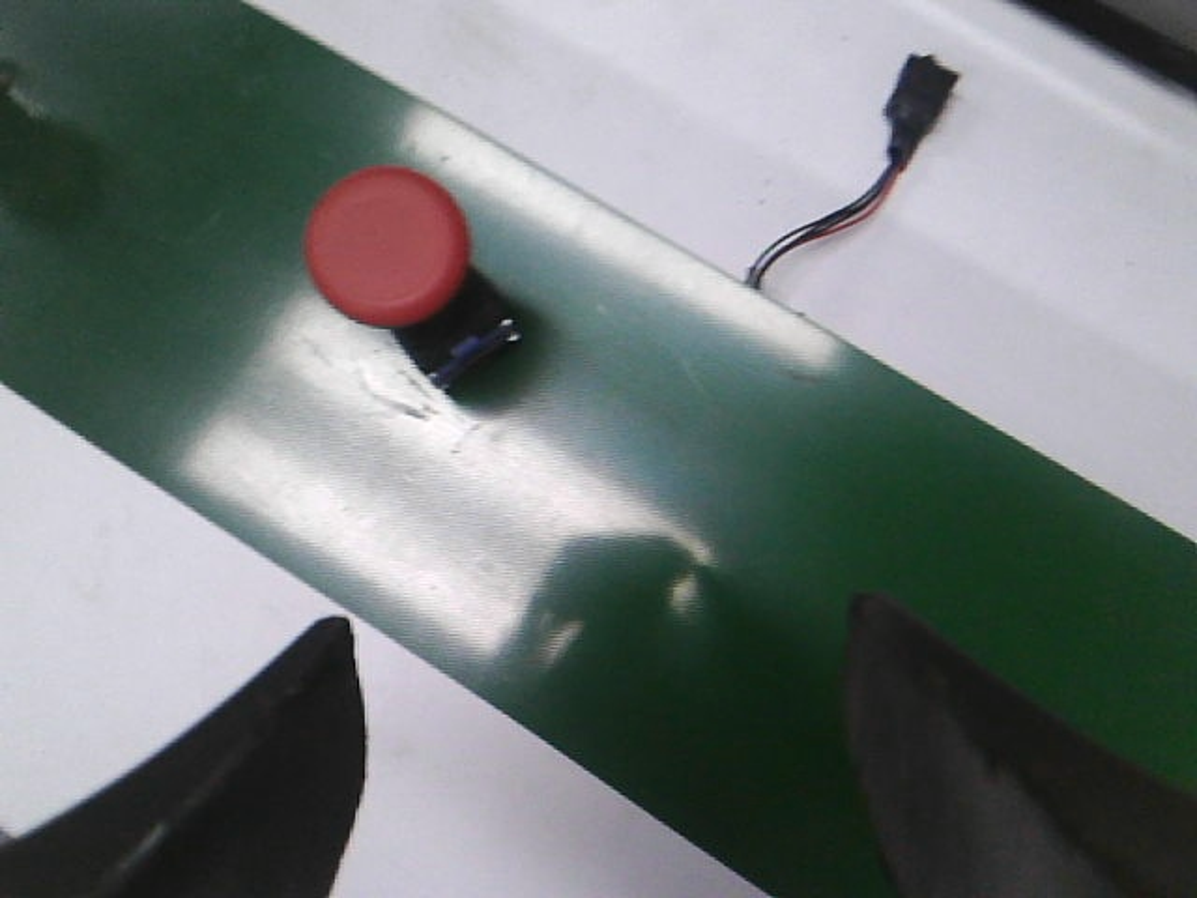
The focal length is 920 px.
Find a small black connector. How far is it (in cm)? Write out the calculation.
Pixel: (917, 103)
Opposite edges: (889, 99), (935, 122)
Apparent size = sqrt((935 - 889)^2 + (122 - 99)^2) = 51 px
Physical size: about 1.9 cm
Distance = focal length * physical size / apparent size = 920 * 1.9 / 51 = 34.3 cm
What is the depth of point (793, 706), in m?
0.261
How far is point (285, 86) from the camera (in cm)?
29.4
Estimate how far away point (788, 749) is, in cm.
25.9
